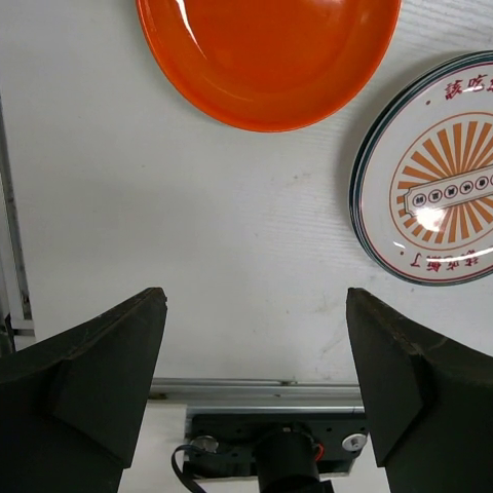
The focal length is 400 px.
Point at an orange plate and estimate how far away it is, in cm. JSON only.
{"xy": [267, 66], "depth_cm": 25.1}
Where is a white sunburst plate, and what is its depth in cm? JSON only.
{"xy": [467, 169], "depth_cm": 30.3}
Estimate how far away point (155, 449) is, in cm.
42.3
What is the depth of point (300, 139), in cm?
28.7
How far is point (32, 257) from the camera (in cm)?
30.5
